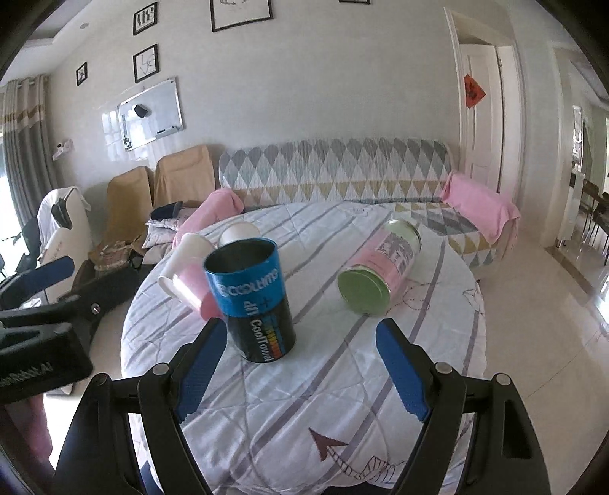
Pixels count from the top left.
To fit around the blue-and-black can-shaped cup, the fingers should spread 5.7 centimeters.
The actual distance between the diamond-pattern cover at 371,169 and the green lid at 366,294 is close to 126.5 centimeters.
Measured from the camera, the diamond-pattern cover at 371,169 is 129.8 centimeters away.
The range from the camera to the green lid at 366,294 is 23.7 centimeters.
